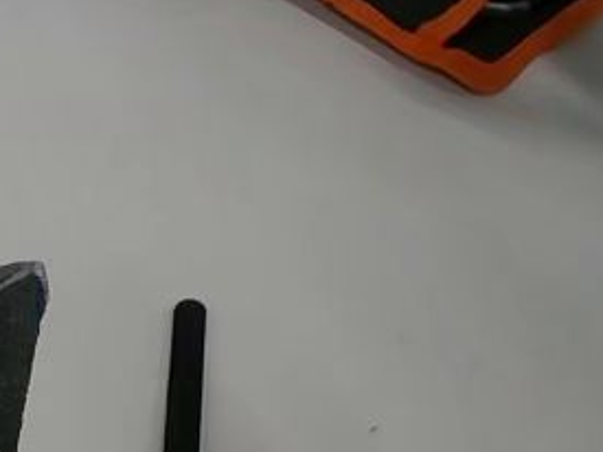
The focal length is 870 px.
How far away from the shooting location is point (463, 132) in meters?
0.28

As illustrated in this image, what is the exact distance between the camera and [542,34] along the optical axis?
30.4 cm

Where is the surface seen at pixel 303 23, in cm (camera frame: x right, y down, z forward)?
(0.1, -7.4, 31.2)

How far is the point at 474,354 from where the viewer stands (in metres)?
0.21

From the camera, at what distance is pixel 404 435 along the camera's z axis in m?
0.19

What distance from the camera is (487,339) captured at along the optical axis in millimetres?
214

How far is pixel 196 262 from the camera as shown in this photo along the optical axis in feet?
0.72

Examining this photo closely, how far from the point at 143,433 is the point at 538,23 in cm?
20.4

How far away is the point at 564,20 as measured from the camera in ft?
1.03

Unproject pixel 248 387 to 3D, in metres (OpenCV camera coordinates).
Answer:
(-0.012, 0.036, 0.195)

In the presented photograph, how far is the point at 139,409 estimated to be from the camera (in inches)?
7.34

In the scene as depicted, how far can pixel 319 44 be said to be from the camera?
0.30 meters

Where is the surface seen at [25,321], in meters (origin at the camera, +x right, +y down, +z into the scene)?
(-0.031, 0.011, 0.094)
